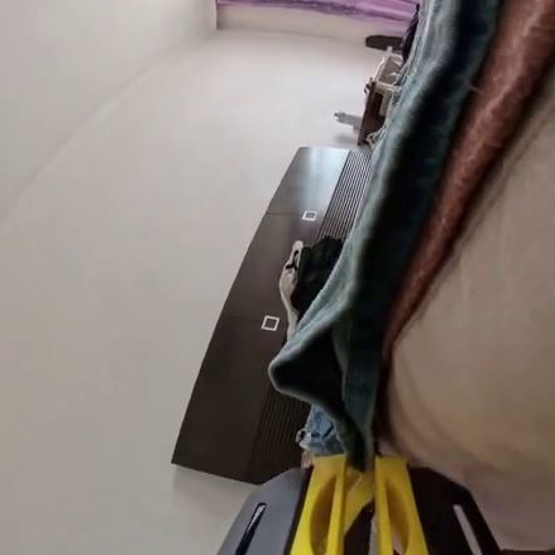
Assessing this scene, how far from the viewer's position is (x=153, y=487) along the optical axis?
2.312 m

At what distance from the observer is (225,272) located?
329.8 centimetres

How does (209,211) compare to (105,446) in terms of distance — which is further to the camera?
(209,211)

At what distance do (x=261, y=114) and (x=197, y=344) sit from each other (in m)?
3.205

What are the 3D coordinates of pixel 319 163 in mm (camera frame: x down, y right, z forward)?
(-1307, 422, 4119)

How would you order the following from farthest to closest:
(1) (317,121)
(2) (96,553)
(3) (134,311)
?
(1) (317,121) > (3) (134,311) > (2) (96,553)

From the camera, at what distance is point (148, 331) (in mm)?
2992

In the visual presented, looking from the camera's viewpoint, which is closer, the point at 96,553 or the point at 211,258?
the point at 96,553

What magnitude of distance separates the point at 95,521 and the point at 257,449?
144.7 centimetres

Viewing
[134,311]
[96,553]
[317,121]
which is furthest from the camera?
[317,121]

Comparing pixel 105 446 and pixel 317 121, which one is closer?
pixel 105 446

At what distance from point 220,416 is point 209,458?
12.72 inches

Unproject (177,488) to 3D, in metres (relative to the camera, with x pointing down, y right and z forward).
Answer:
(1.471, -0.814, 2.301)

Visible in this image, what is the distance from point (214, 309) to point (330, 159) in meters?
2.205

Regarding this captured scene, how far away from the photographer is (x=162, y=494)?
227.9cm

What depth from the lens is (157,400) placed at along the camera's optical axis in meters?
2.679

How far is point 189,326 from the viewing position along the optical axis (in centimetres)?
301.3

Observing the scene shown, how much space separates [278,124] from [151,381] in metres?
3.405

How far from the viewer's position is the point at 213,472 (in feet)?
7.578

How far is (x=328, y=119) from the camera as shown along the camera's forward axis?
466.7 centimetres

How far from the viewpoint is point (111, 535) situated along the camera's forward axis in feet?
6.911

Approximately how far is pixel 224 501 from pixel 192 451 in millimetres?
444

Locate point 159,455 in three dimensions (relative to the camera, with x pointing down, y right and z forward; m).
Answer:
(1.259, -0.951, 2.439)
